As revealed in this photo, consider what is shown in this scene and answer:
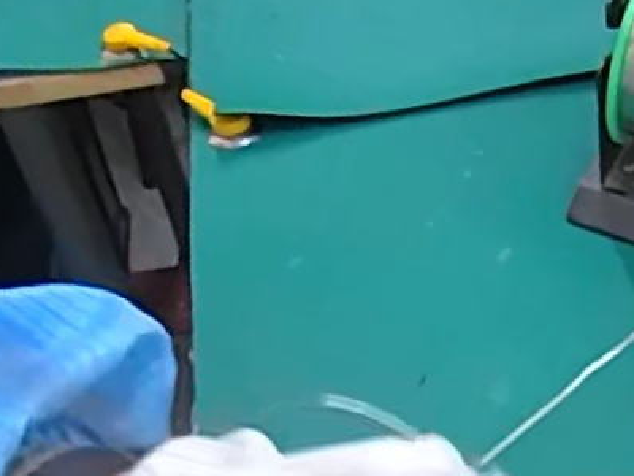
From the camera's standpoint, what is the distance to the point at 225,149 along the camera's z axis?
17.59 inches

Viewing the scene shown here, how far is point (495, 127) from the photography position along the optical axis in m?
0.42

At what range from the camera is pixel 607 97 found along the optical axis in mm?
358

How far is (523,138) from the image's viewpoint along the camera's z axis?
41.2 cm

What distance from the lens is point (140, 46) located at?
531mm

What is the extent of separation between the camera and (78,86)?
0.54 m
